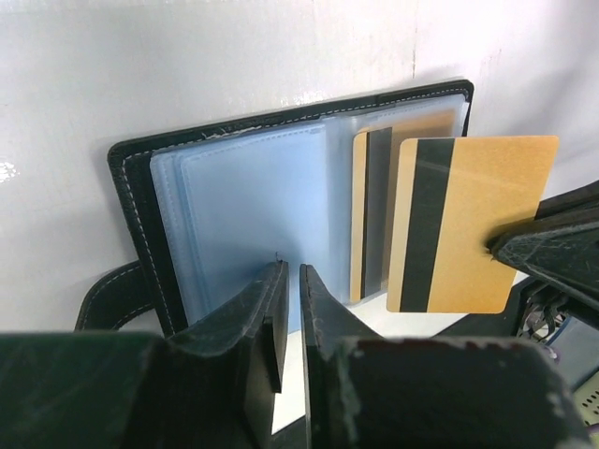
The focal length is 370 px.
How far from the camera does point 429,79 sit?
6.31 inches

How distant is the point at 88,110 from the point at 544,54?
22.0cm

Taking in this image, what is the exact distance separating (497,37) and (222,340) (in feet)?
0.60

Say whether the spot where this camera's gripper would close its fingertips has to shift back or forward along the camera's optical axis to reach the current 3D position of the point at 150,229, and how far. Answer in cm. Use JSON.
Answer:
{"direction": "back", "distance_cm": 2.9}

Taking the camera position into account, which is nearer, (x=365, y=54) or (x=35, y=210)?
(x=35, y=210)

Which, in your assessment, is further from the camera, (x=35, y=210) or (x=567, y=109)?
(x=567, y=109)

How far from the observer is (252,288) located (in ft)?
0.36

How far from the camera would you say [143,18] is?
101mm

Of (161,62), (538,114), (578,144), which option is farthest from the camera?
(578,144)

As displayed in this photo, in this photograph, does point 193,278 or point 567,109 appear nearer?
point 193,278

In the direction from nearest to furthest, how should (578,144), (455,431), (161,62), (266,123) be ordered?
(455,431), (161,62), (266,123), (578,144)

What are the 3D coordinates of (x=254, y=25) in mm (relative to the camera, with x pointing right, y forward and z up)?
(-15, 116, 64)

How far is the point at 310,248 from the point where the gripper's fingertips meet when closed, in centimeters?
1.3

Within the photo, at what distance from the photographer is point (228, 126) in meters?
0.12

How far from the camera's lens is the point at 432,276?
154 mm

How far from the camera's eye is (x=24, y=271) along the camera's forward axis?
0.11 metres

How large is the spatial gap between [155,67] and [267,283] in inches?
2.85

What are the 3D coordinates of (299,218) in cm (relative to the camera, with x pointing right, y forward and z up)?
(-0.1, 14.7, 0.3)

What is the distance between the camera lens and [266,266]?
0.14m

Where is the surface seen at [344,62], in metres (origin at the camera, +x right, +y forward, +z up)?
(0.017, 0.137, 0.062)

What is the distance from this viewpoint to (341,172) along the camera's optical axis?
147 millimetres

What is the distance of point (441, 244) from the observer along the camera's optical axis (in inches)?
5.74

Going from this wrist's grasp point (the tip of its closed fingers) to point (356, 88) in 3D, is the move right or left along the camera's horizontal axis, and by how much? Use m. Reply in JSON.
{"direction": "right", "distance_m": 0.026}

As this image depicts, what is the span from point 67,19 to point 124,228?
0.201ft

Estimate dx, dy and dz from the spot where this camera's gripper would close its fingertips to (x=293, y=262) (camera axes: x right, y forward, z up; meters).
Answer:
(0.002, 0.005, 0.001)

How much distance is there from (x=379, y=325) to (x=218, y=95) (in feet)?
0.54

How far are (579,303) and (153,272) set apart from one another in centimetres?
39.6
